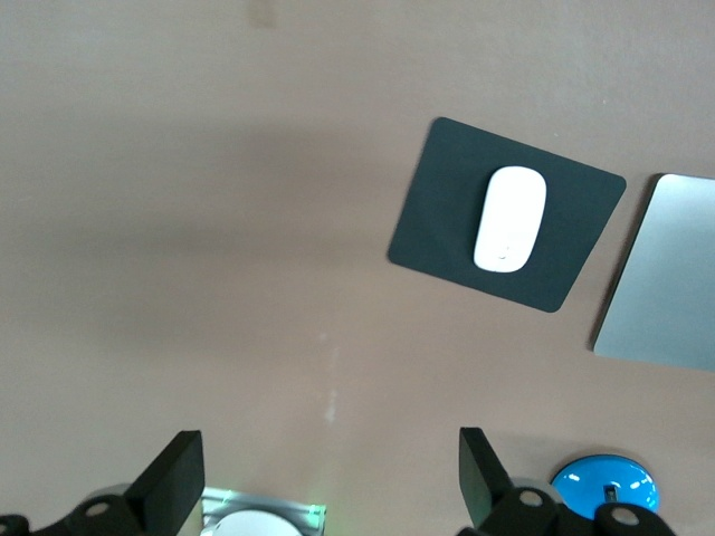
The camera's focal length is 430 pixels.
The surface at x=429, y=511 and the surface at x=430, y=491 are 4 centimetres apart.
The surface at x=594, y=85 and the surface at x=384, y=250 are 26 centimetres apart.
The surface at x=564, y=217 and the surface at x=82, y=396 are 67 centimetres apart.
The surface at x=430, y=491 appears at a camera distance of 62 centimetres.
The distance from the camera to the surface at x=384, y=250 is 48 centimetres.
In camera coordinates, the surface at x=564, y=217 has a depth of 45 centimetres.
